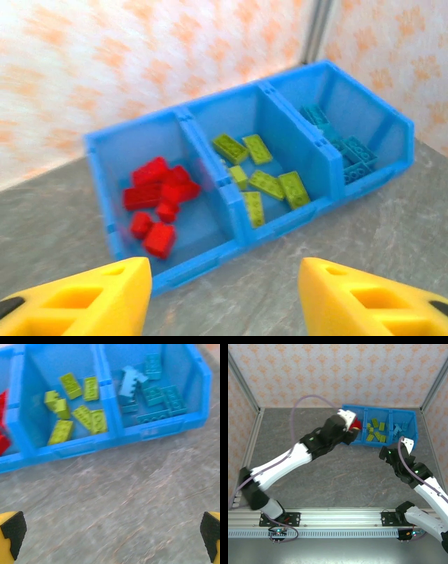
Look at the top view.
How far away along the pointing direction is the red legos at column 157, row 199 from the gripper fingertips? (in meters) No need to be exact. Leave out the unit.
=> 0.30
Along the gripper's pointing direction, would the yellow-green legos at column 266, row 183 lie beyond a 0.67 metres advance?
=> no
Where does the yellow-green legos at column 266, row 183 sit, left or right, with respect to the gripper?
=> right
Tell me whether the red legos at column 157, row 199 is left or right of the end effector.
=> left
